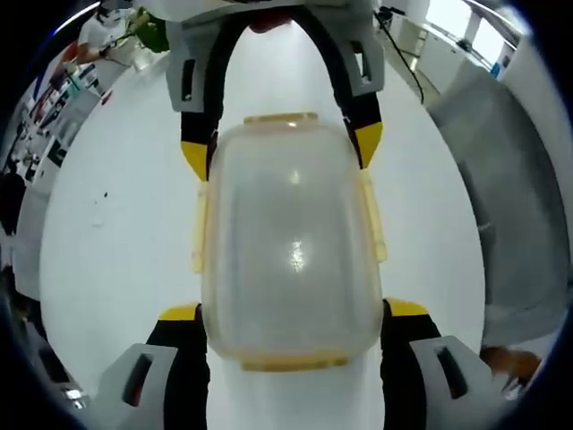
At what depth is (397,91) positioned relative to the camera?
26.9 cm

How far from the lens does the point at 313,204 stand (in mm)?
165

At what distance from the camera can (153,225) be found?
0.626ft

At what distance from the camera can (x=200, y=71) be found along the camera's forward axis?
78 mm

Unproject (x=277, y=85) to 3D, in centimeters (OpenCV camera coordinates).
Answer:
(-2.2, -22.2, 26.9)

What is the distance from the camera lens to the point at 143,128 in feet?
0.85

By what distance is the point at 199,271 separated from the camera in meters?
0.17

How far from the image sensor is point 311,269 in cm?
14.7

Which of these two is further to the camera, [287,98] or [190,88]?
[287,98]

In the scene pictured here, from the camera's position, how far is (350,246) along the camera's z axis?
0.492 ft

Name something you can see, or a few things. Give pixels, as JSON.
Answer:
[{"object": "white table", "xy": [116, 233]}, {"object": "clear plastic food container", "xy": [291, 246]}]

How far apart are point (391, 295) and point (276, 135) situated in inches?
7.95

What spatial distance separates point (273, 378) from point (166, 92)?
547 millimetres

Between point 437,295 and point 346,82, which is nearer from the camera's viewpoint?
point 346,82

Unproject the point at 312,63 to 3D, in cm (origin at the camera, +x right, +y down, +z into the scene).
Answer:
(4.4, -31.8, 30.1)

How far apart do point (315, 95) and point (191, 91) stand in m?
0.23

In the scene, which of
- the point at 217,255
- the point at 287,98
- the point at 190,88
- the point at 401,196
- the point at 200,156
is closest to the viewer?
the point at 190,88

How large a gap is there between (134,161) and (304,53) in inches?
16.65
